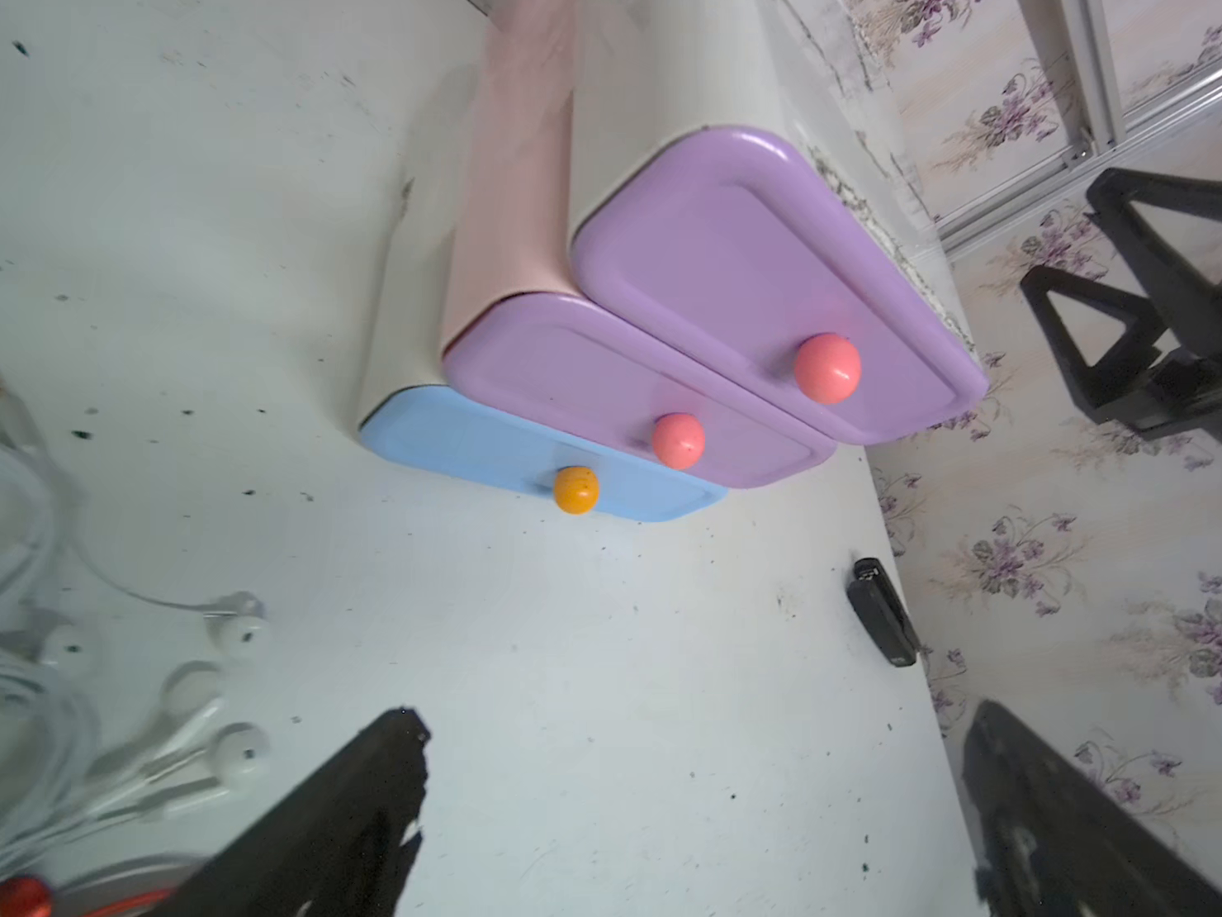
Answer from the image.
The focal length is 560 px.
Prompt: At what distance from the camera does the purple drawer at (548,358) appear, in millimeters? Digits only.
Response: 197

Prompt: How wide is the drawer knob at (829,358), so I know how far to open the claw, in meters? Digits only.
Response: 0.023

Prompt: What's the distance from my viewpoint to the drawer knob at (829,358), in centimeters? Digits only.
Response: 19.3

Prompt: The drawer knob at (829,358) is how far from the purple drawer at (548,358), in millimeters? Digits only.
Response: 98

